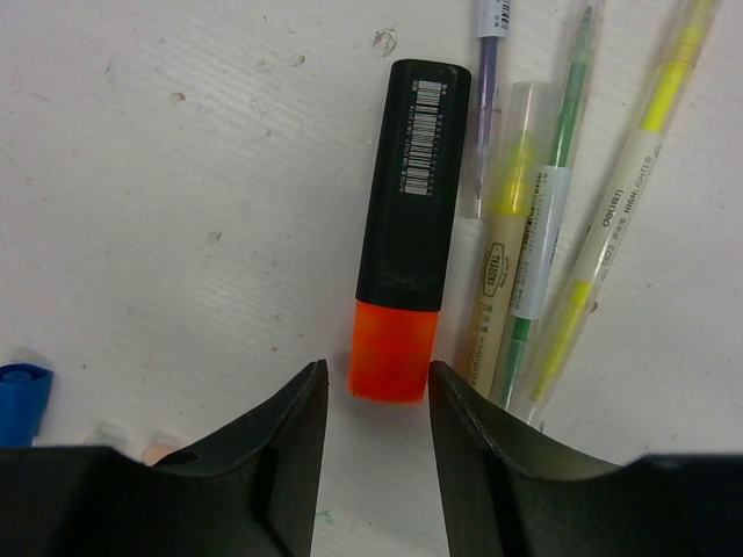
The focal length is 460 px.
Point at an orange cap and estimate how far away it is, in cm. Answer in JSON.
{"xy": [395, 348], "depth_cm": 13.9}
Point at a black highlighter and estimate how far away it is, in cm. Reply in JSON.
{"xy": [416, 174], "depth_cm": 13.0}
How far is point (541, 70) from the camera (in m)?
0.138
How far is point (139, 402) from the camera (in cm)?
16.6
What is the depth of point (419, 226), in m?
0.133
